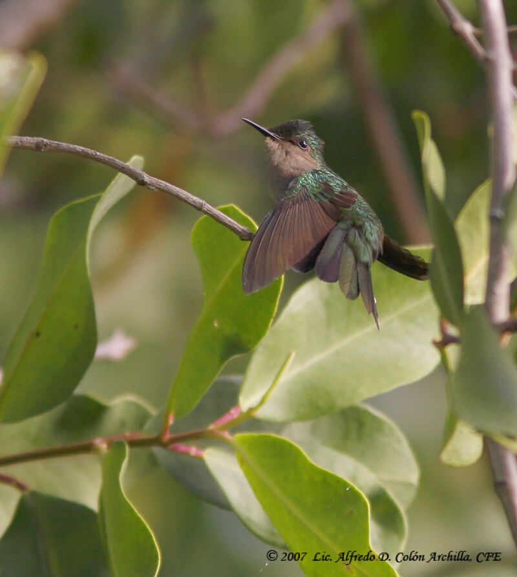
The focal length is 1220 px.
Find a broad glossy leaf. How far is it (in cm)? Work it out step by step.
Position in the image: (221, 312)
Edge pixels: (180, 416), (240, 211)
Apparent size = √((240 − 180)² + (416 − 211)²) = 214 px
Actual size ≈ 7.6 cm
Depth = focal length × actual size ÷ apparent size = 1220 × 7.6 ÷ 214 = 43.3 cm
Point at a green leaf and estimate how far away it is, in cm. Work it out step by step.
Position in the image: (441, 227)
Edge pixels: (419, 110), (456, 324)
Apparent size = √((456 − 419)² + (324 − 110)²) = 217 px
Actual size ≈ 6.4 cm
Depth = focal length × actual size ÷ apparent size = 1220 × 6.4 ÷ 217 = 36.0 cm
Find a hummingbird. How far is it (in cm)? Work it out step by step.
Position in the image: (320, 223)
Edge pixels: (242, 118), (378, 328)
Apparent size = √((378 − 242)² + (328 − 118)²) = 250 px
Actual size ≈ 8.8 cm
Depth = focal length × actual size ÷ apparent size = 1220 × 8.8 ÷ 250 = 42.9 cm
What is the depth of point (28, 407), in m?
0.444
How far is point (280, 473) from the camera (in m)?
0.410
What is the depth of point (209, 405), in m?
0.471
